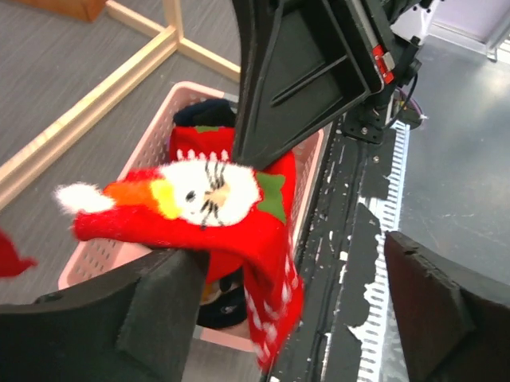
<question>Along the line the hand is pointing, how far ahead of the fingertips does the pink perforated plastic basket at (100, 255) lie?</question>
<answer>about 0.107 m</answer>
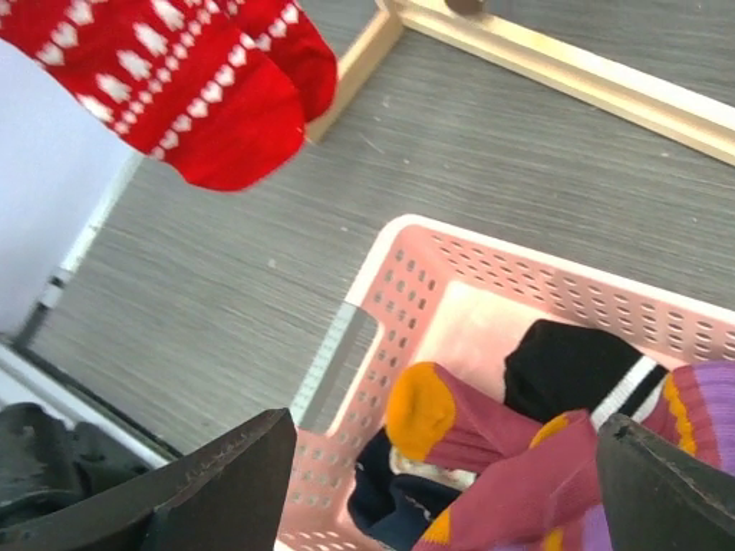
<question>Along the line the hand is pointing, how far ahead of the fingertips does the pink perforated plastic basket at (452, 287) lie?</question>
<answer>about 0.236 m</answer>
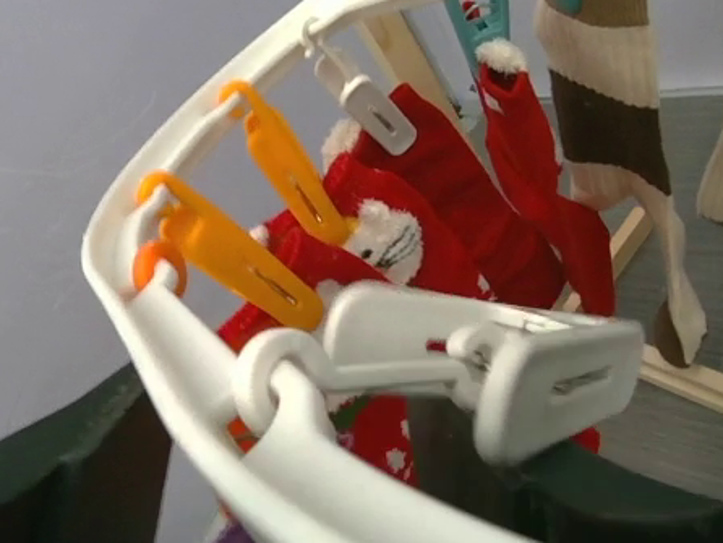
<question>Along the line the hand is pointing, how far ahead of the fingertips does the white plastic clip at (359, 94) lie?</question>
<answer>about 0.108 m</answer>
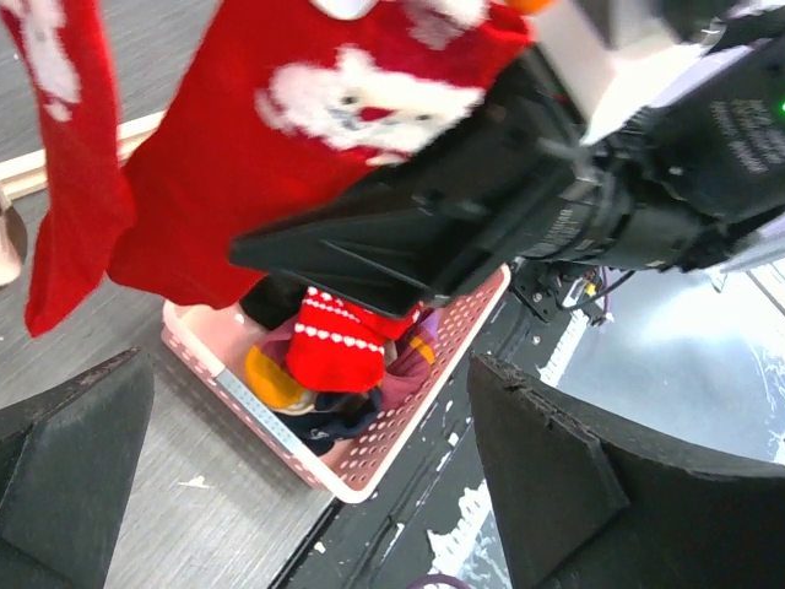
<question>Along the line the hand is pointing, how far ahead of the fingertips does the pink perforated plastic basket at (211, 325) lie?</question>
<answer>about 0.201 m</answer>
